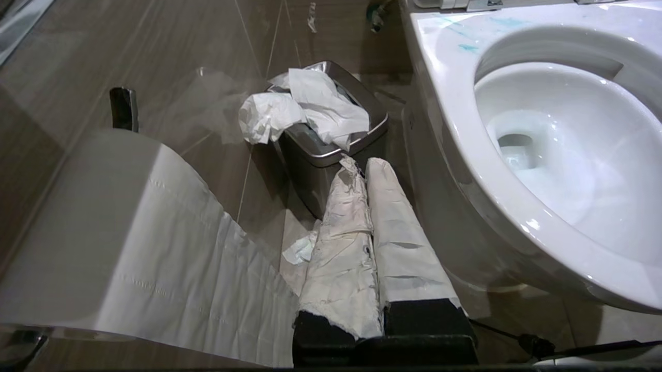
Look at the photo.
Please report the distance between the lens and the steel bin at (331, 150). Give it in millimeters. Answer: 569 millimeters.
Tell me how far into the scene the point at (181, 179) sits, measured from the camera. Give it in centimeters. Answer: 20.4 centimeters.
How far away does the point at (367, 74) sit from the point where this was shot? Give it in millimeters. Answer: 1122 millimeters.
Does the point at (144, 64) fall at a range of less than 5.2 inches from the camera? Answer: No.
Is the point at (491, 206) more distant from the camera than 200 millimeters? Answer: Yes.
